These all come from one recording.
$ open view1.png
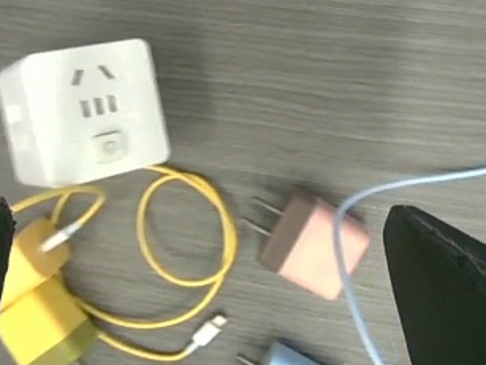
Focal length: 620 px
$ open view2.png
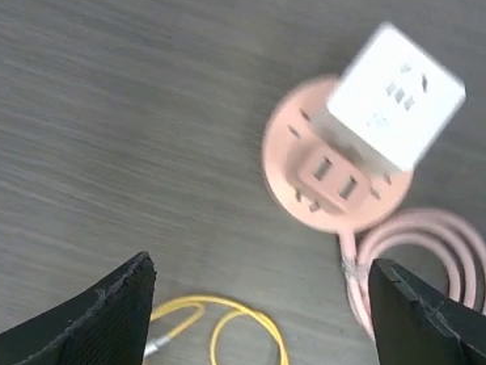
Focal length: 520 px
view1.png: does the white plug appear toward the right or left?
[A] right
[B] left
B
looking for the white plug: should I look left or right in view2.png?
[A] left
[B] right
B
